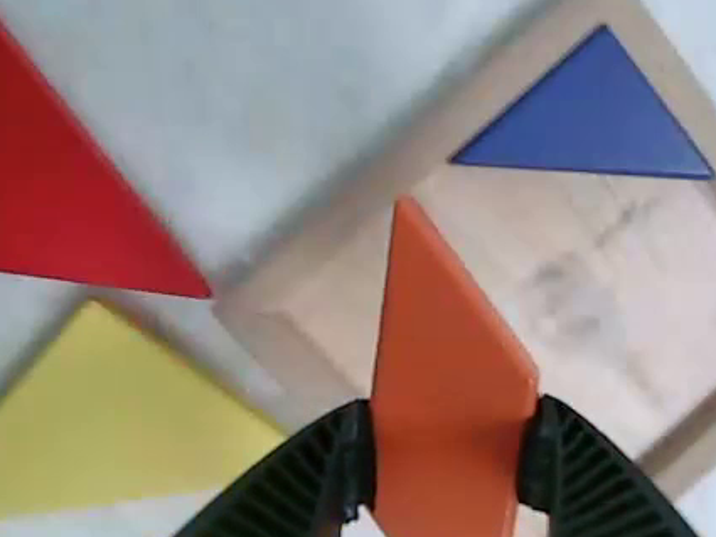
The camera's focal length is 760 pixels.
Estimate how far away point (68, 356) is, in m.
0.168
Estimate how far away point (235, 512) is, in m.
0.099
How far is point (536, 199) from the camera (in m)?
0.191
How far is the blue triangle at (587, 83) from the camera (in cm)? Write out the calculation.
Real size ≈ 3.2 cm
Endpoints: (582, 171), (591, 33)
Apparent size = √((591 − 582)² + (171 − 33)²) = 138 px
Distance from the camera = focal length × real size / apparent size = 760 × 3.2 / 138 = 17.6 cm
